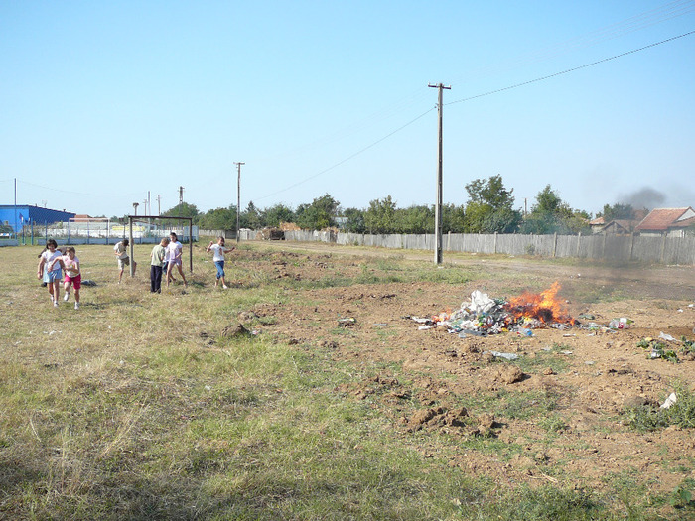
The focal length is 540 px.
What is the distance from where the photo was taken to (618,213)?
16.4m

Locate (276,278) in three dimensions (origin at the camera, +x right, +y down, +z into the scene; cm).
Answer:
(-250, 63, 1888)

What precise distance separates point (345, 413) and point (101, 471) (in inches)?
96.2

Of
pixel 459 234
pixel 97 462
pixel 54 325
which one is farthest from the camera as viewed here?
pixel 459 234

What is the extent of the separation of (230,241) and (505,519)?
57.8 m

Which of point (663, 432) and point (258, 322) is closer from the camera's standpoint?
point (663, 432)

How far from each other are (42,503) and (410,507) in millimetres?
2576

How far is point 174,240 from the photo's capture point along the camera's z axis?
16.0 metres

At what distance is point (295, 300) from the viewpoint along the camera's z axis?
571 inches

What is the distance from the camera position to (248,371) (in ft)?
23.9

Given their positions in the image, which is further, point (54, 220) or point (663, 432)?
point (54, 220)

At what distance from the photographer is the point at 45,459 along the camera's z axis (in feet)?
14.2

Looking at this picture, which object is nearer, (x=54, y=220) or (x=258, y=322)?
(x=258, y=322)

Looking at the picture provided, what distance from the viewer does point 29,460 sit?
4277mm

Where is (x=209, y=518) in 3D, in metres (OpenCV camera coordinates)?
(-0.94, 1.77, 3.66)

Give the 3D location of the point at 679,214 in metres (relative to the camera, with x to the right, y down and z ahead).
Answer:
(16.68, -2.29, 26.88)

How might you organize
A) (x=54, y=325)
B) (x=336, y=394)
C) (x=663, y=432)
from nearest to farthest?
(x=663, y=432) → (x=336, y=394) → (x=54, y=325)

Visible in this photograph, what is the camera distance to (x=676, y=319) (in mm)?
11164

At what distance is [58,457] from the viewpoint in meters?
4.34

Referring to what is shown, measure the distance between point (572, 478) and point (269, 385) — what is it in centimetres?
373

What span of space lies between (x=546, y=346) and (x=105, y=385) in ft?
21.7

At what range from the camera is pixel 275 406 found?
6.00 meters

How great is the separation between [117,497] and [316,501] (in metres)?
1.44
